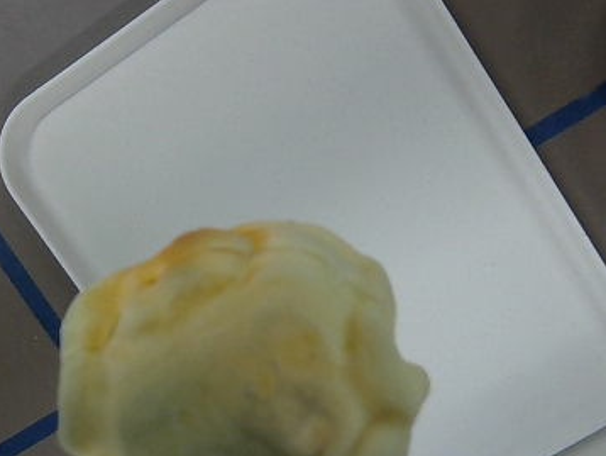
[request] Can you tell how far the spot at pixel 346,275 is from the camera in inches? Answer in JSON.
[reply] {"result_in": 7}
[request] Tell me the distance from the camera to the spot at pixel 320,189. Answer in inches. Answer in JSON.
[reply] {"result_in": 15}
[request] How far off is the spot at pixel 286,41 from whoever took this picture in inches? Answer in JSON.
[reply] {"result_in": 15}
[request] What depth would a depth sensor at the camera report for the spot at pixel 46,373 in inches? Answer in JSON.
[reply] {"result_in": 16}
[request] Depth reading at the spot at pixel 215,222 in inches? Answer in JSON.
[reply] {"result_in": 15}
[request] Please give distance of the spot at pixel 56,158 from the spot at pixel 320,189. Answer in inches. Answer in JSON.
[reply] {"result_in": 5}
